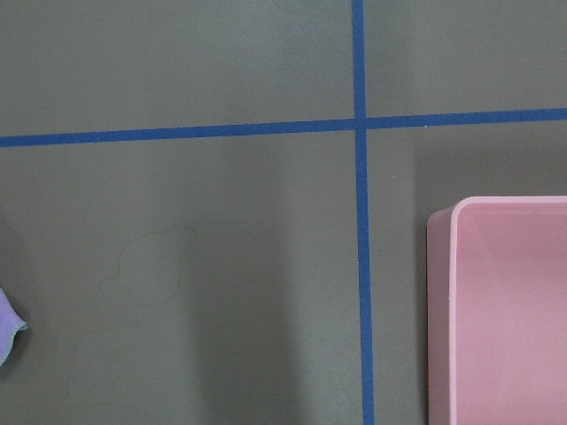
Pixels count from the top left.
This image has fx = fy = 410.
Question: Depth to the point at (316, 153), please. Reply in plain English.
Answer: The point at (316, 153) is at a depth of 37.0 cm.

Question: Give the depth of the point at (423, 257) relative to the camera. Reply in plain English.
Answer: The image puts the point at (423, 257) at a depth of 36.1 cm.

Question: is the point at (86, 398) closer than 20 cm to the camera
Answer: No

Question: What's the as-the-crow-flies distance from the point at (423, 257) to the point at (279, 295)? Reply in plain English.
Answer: From the point at (423, 257) to the point at (279, 295) it is 13.2 cm.

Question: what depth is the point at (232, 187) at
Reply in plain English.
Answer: The point at (232, 187) is at a depth of 37.8 cm.

